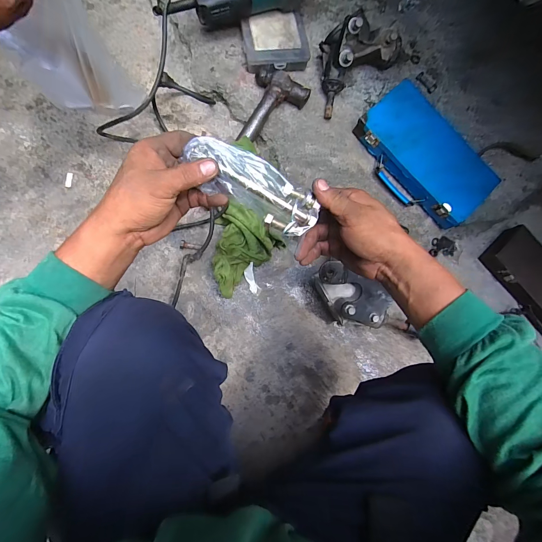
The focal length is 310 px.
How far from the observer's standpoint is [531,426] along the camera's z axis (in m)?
0.23

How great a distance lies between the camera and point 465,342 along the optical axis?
0.889 ft

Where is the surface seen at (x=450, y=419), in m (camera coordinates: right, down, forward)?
(0.163, 0.135, 0.279)

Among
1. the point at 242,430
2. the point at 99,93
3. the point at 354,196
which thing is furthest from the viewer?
the point at 242,430

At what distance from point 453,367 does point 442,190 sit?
0.50 m

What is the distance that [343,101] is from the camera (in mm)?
708

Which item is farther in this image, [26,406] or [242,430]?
[242,430]

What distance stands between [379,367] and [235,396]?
1.039ft

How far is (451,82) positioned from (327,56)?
1.184ft

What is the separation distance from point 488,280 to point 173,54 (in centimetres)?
91.1

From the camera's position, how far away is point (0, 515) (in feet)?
0.63

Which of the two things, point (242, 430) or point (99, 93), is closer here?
point (99, 93)

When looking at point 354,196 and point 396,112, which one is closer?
point 354,196

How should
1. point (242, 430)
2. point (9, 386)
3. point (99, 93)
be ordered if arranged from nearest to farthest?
point (9, 386) < point (99, 93) < point (242, 430)

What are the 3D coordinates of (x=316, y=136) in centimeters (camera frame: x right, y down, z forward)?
(10.1, -30.0, 68.3)

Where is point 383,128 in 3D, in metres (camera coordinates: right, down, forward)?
(0.243, -0.308, 0.661)

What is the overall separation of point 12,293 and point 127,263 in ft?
0.31

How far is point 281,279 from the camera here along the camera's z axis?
2.189 ft

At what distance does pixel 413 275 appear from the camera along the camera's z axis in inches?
11.93

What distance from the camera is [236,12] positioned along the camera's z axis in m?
0.62

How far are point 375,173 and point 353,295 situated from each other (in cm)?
30.2

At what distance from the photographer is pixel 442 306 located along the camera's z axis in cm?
28.7

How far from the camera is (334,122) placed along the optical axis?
69.5cm
